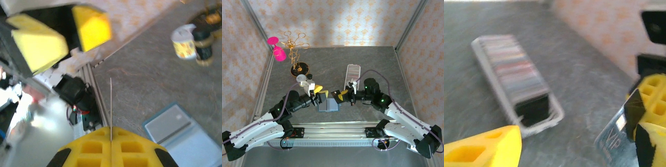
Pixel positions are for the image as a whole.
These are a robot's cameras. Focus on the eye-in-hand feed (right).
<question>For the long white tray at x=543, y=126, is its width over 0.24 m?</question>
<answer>no</answer>
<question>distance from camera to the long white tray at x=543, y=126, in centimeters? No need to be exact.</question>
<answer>37 cm</answer>
